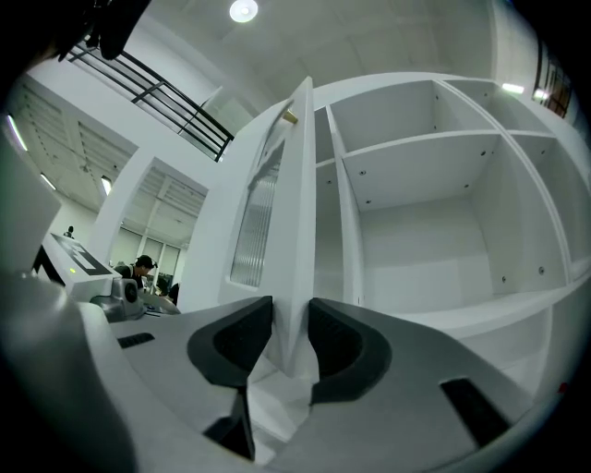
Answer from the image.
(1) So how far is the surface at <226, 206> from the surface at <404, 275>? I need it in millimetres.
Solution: Roughly 1190 millimetres.
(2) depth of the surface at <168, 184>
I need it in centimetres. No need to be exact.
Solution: Roughly 161 centimetres.
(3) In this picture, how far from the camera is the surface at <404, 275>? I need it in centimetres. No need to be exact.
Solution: Roughly 31 centimetres.
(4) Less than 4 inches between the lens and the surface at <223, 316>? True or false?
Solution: True.
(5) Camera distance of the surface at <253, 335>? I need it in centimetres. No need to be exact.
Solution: Roughly 7 centimetres.
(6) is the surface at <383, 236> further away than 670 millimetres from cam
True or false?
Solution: False.
